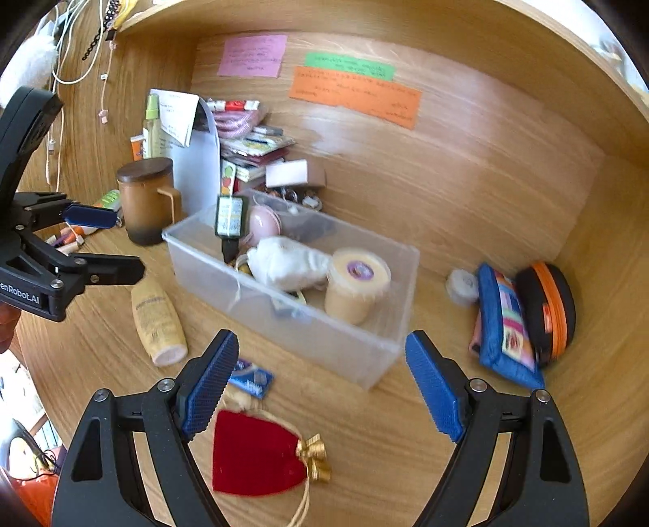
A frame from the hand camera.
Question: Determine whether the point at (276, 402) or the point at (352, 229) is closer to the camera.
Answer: the point at (276, 402)

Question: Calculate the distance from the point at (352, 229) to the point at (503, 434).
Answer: about 32.7 cm

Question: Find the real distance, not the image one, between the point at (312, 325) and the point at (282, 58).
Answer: about 42.1 cm

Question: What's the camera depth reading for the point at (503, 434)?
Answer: about 18.6 cm

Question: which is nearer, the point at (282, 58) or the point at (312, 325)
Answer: the point at (312, 325)

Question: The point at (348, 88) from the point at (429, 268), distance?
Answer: about 33.0 cm

